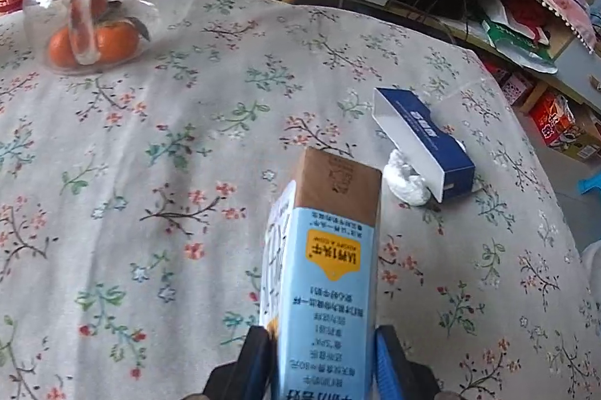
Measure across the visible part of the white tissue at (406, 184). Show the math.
Physical span ≈ 3.8 cm
Endpoints: (388, 161), (422, 204)
Span in pixels = √((422 - 388)² + (204 - 161)²) = 55 px
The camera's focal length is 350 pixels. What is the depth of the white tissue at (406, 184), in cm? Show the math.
Depth = focal length · physical span / span in pixels = 350 · 3.8 / 55 = 24.2 cm
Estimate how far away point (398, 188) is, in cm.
22.9
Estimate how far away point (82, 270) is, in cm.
15.7
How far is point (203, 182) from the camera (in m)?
0.21
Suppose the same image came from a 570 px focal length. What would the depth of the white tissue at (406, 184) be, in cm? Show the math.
Depth = focal length · physical span / span in pixels = 570 · 3.8 / 55 = 39.4 cm
